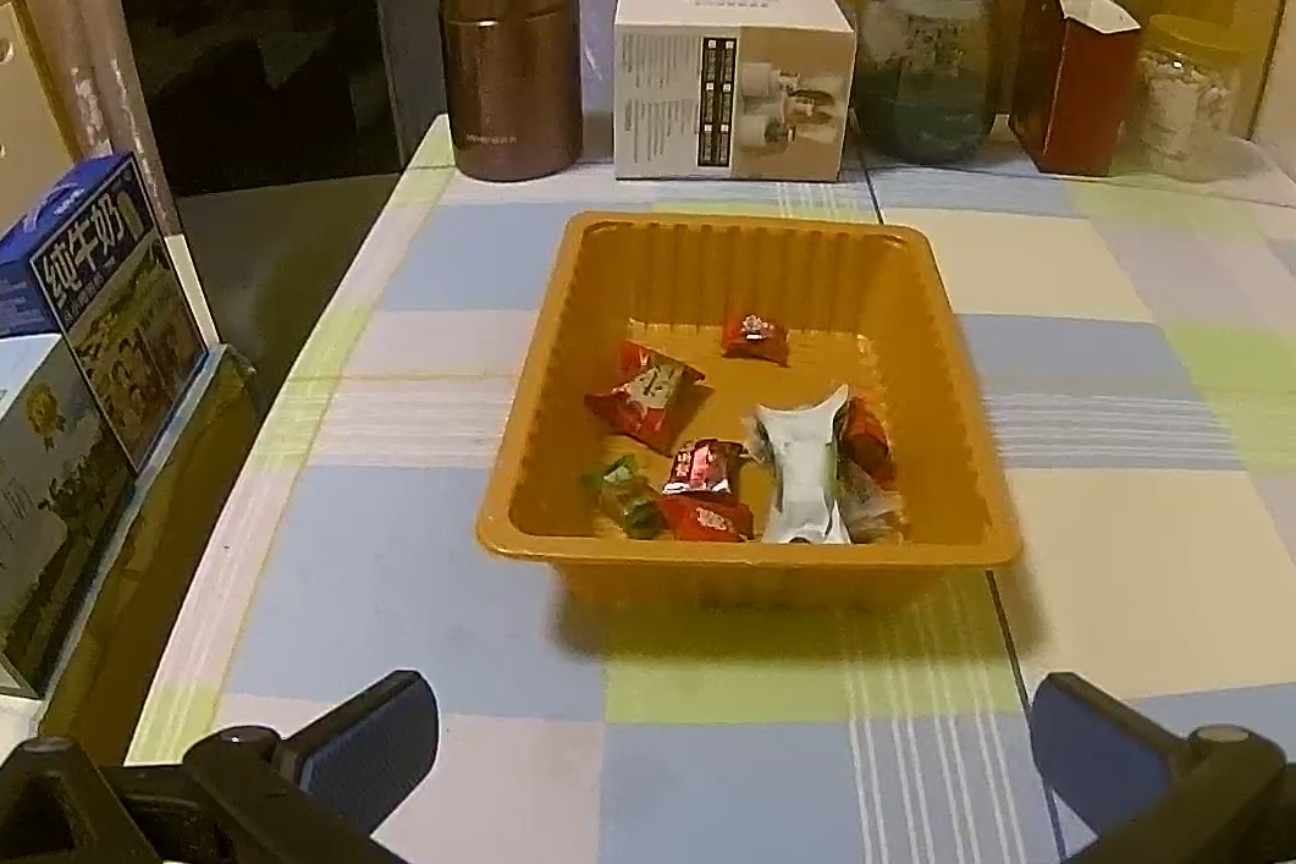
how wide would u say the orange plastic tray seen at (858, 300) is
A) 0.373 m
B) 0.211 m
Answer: B) 0.211 m
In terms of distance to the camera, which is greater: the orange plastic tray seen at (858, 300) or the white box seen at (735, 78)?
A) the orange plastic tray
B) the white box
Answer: B) the white box
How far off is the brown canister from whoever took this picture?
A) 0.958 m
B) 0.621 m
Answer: B) 0.621 m
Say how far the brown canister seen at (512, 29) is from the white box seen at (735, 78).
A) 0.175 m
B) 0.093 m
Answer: A) 0.175 m
